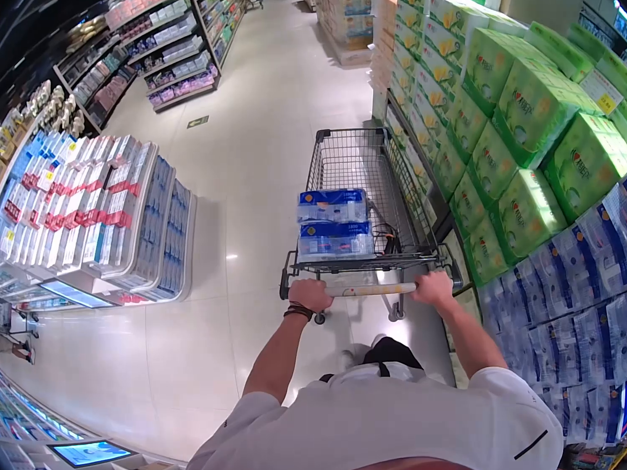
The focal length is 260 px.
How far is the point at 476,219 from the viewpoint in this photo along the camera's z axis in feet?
2.77

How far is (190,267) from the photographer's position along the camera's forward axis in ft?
5.90

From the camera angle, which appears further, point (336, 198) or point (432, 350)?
point (432, 350)

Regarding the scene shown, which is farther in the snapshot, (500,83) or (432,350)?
(432,350)

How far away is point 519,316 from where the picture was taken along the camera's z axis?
62.0 cm

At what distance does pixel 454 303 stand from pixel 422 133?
959mm

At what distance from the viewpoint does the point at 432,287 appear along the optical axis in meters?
0.60

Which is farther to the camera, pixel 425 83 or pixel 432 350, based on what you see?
pixel 432 350

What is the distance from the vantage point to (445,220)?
3.719 feet

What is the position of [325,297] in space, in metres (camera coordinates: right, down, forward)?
(0.029, 0.162, 0.656)

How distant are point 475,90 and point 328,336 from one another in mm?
1492

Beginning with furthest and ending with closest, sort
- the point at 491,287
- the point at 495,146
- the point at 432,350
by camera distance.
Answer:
the point at 432,350 > the point at 491,287 > the point at 495,146

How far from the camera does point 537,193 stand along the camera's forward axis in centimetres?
50.0

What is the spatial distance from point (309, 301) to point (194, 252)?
1545 mm

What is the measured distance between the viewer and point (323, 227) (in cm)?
74.2

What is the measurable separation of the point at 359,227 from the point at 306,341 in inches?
45.56

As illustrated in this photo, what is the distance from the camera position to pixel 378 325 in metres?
1.48

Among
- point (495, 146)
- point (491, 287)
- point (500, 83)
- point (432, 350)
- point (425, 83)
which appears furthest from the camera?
point (432, 350)

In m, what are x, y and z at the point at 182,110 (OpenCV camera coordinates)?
(-1.709, -1.591, 2.744)

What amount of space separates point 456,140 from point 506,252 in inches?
19.26

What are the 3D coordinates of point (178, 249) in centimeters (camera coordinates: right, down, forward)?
(-96.7, 10.1, 167.5)

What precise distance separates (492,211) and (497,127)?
0.29 m

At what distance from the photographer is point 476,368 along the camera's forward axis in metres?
0.38
